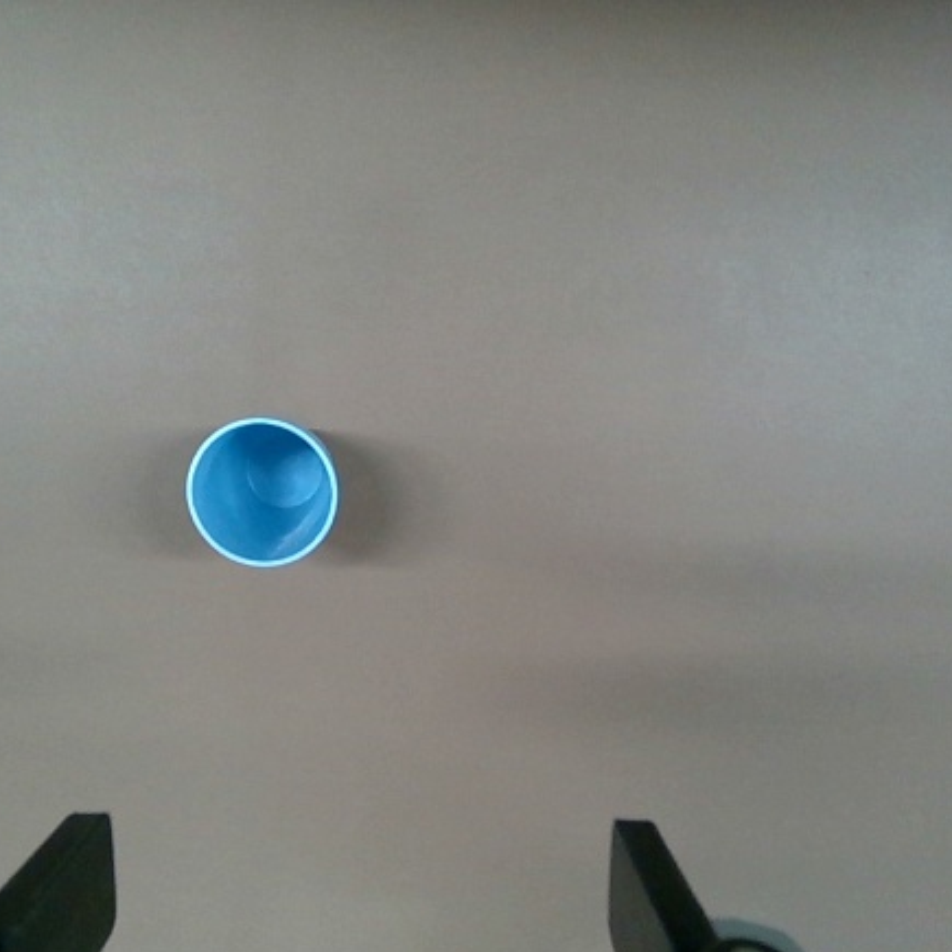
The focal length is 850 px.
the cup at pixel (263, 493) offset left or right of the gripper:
Left: 8.9 cm.
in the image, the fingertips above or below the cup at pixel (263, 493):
Below.
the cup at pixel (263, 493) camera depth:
54.1 cm.
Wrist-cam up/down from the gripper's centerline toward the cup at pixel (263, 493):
Up.
